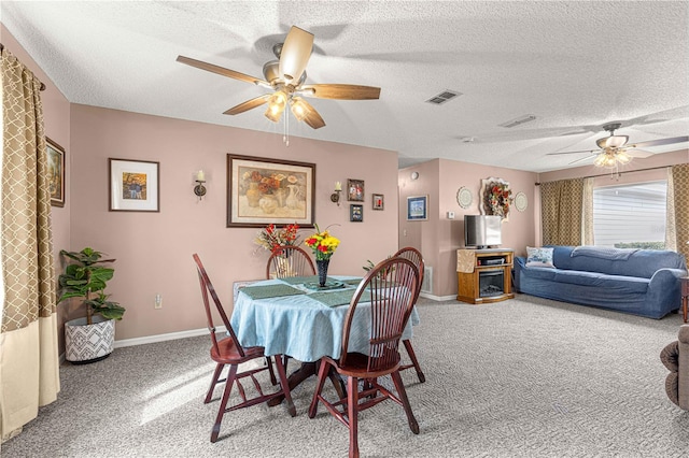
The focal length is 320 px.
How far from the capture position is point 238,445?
68.3 inches

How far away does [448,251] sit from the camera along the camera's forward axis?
5539 mm

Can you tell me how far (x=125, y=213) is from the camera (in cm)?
330

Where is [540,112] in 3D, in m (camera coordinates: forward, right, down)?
(3.29, 2.05, -1.22)

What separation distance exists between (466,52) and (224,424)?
2.91 metres

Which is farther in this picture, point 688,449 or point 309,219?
point 309,219

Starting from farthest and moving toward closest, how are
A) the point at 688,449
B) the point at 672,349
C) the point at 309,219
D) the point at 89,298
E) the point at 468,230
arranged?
the point at 468,230 > the point at 309,219 > the point at 89,298 > the point at 672,349 > the point at 688,449

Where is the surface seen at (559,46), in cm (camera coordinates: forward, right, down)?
(211, 144, -122)

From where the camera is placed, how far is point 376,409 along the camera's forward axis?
6.86 feet

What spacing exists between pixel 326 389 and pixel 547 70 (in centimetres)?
296

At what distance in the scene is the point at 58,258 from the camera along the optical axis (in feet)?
9.20

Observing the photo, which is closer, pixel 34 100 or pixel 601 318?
pixel 34 100

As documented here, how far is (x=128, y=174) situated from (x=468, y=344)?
398cm

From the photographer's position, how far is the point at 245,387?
2396mm

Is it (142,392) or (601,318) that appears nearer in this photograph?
(142,392)

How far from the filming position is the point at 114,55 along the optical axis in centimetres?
224

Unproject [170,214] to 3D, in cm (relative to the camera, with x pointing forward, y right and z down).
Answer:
(348, -192, -16)

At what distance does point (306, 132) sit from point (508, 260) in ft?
13.6

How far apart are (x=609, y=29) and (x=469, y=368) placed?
102 inches

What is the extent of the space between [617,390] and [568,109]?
256 centimetres

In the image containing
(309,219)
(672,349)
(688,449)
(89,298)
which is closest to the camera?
(688,449)

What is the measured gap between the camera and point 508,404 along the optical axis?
7.01 feet

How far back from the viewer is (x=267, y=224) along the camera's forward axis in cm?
399
